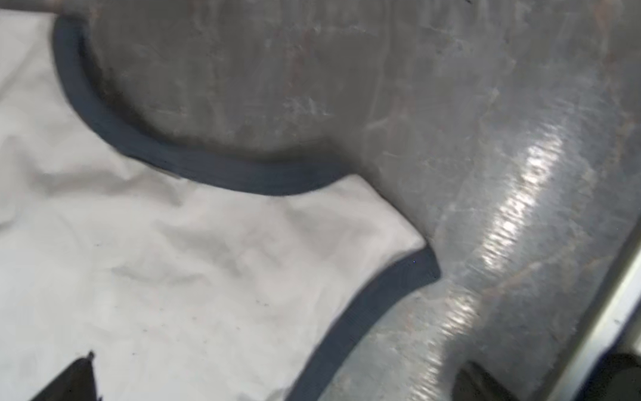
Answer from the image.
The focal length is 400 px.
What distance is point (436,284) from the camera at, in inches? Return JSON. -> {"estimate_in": 8.7}
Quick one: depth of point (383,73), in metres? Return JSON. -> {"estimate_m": 0.199}
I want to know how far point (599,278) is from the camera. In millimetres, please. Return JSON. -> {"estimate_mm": 208}
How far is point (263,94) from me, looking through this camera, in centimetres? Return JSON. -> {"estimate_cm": 21.1}
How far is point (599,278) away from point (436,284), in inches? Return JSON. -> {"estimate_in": 2.8}
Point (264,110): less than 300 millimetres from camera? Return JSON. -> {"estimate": true}
